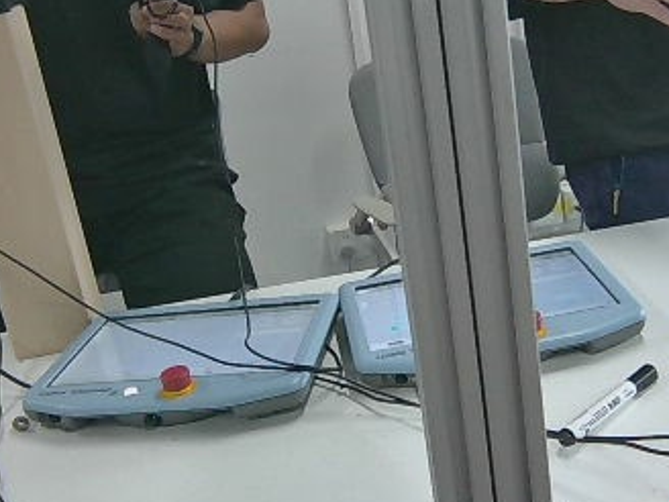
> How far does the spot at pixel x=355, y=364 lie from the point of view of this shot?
The depth is 37.1 in.
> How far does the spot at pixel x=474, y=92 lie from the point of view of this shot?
The depth is 17.2 in.
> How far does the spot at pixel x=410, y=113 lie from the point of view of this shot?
The depth is 17.2 in.
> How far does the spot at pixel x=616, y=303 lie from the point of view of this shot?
The depth is 38.1 in.
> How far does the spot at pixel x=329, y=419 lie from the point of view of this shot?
The depth is 36.0 in.
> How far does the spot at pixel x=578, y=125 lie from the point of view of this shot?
The depth is 54.8 in.
